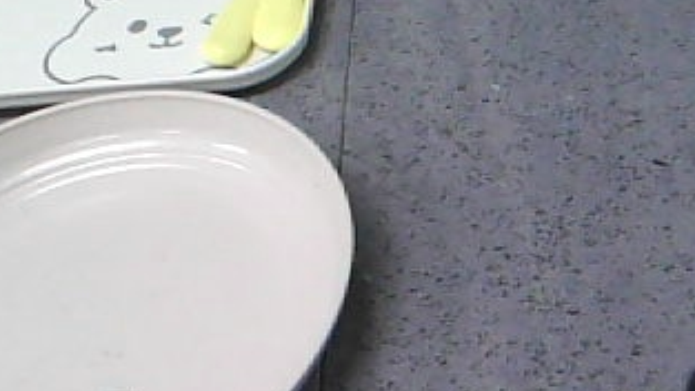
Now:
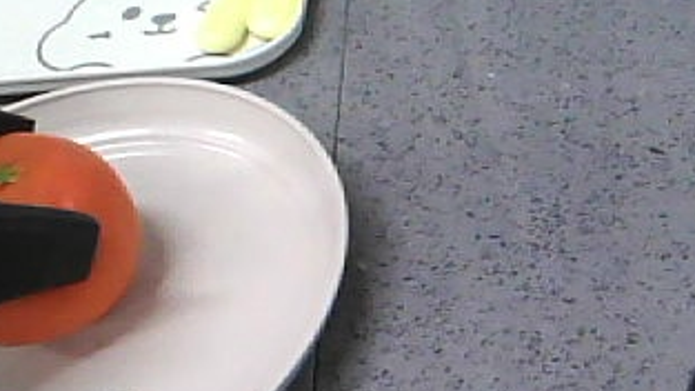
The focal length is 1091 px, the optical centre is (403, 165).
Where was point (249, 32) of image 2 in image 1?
[255, 44]
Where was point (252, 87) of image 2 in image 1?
[257, 100]
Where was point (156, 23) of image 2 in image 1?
[162, 36]
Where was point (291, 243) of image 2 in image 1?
[297, 255]
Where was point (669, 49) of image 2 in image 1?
[672, 62]
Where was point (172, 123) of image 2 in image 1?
[178, 135]
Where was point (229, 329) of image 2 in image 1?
[235, 341]
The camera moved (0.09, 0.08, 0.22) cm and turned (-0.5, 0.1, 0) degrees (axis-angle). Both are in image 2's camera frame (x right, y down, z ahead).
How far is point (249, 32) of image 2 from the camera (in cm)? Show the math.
Match in image 1: (255, 44)
Lens distortion: small
Corrected for the turn = (255, 44) rotated by (0.5, -0.1, 0) degrees = (253, 34)
Shift in x = 253 - 249 = 4 px, too small to triangulate
Depth by eye ≈ 48.9 cm
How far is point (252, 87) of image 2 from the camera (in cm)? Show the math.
Match in image 1: (257, 100)
Lens distortion: small
Corrected for the turn = (257, 100) rotated by (0.5, -0.1, 0) degrees = (255, 90)
Shift in x = 255 - 252 = 3 px, too small to triangulate
Depth by eye ≈ 47.0 cm
